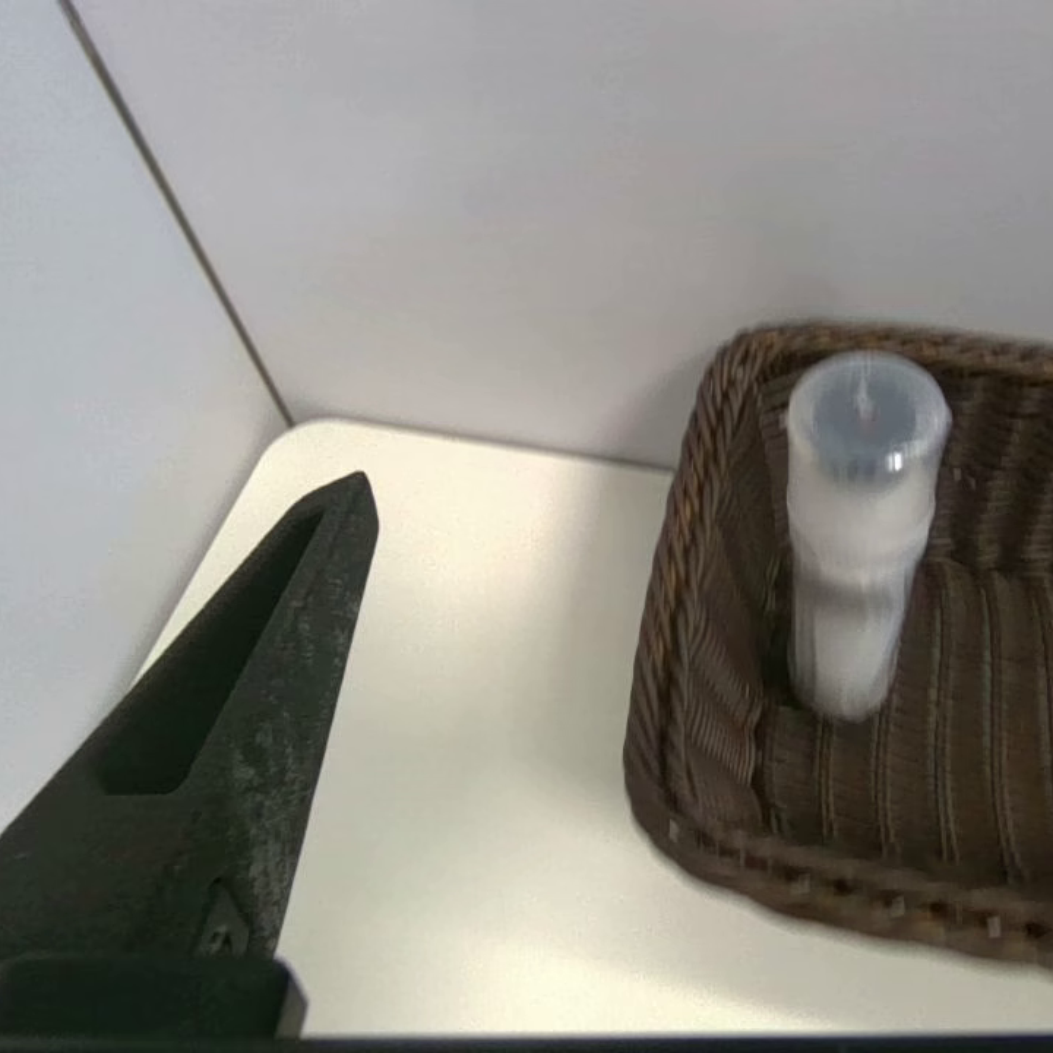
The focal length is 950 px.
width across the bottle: 39mm.
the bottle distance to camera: 268mm.
